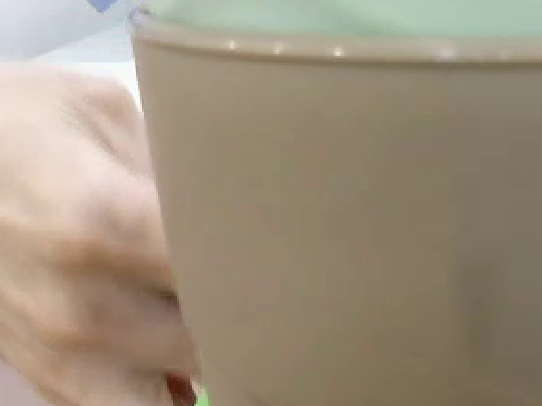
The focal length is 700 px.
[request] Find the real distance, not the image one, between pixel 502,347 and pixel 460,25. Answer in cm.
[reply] Around 3 centimeters.
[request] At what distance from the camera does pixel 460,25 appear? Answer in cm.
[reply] It's roughly 6 centimeters from the lens.
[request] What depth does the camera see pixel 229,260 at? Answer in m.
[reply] Its depth is about 0.08 meters.
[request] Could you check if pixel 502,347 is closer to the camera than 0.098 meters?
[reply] yes
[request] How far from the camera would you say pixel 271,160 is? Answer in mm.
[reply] About 66 millimeters from the camera.
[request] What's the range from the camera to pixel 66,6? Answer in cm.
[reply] About 272 centimeters.
